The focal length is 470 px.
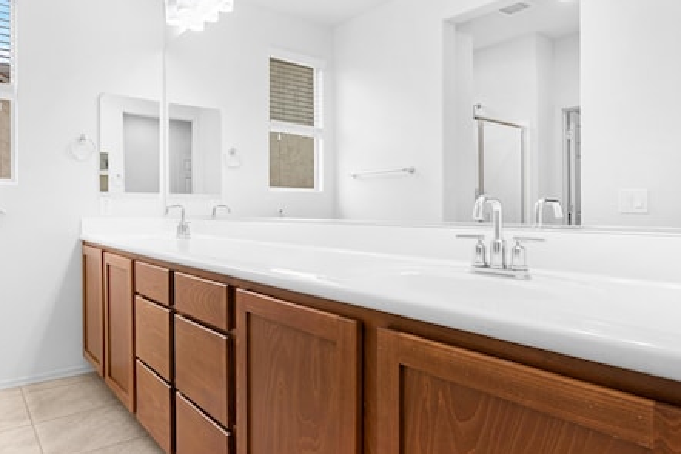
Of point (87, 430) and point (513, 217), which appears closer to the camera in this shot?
point (513, 217)

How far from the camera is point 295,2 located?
190 cm

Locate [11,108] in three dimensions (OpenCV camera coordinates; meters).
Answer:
(-1.82, -0.65, 2.44)

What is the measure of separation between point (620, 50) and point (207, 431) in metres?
1.47

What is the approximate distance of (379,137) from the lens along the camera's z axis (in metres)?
1.66

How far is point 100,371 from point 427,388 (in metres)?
2.19

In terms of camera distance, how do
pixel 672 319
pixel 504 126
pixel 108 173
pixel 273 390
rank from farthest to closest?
pixel 108 173 → pixel 504 126 → pixel 273 390 → pixel 672 319

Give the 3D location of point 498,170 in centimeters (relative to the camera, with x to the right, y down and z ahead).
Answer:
(43, -16, 133)

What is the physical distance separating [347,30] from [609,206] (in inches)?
41.5

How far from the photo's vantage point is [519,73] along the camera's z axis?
4.27ft

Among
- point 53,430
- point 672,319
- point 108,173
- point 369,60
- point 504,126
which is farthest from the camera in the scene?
point 108,173

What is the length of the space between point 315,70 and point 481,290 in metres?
1.12

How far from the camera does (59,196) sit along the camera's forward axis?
259 centimetres

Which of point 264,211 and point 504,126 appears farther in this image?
point 264,211

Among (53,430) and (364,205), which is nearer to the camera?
(364,205)

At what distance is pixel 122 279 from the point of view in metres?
2.08

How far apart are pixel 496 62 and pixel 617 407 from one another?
1.01m

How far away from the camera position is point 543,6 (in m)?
1.27

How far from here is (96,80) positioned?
8.84 ft

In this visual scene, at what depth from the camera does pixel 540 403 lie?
2.13 ft

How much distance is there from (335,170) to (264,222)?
0.54 metres

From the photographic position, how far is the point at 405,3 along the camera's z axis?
1.55 metres

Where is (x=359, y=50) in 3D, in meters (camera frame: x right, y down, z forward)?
(0.07, -0.64, 1.69)
